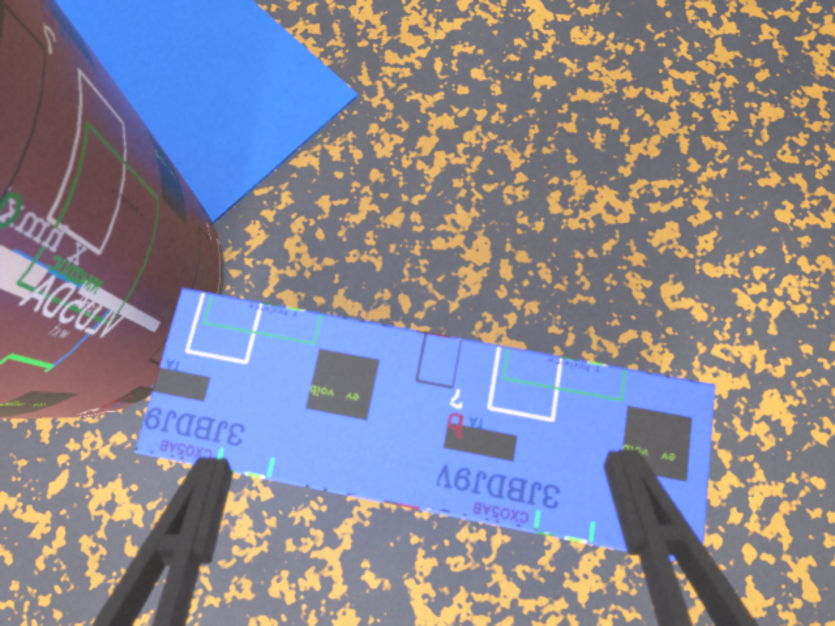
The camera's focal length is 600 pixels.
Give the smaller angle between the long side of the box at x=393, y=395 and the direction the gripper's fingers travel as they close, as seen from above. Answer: 12°
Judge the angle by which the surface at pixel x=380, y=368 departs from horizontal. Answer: 0°
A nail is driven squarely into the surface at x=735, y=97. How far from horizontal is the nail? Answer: 90°
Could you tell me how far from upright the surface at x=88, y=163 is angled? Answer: 3°
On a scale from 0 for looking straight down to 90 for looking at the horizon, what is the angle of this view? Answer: 14°
